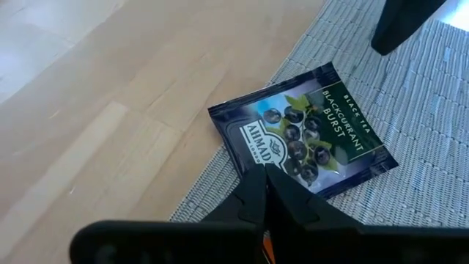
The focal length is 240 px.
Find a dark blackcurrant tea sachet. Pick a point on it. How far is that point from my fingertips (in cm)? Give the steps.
Where the fingertips would meet: at (258, 175), depth ≈ 11.0 cm
Dark blackcurrant tea sachet: at (295, 127), depth ≈ 11.3 cm
Forward = object depth − fingertip depth = 11.3 − 11.0 = 0.3 cm
Right of the fingertips ≈ 1.8 cm
Down from the fingertips ≈ -2.2 cm
Total distance = √(forward² + right² + down²) = √(0.3² + 1.8² + (-2.2)²) = 2.9 cm
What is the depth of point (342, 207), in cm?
10.2
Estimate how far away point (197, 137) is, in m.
0.11
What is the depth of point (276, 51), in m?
0.15
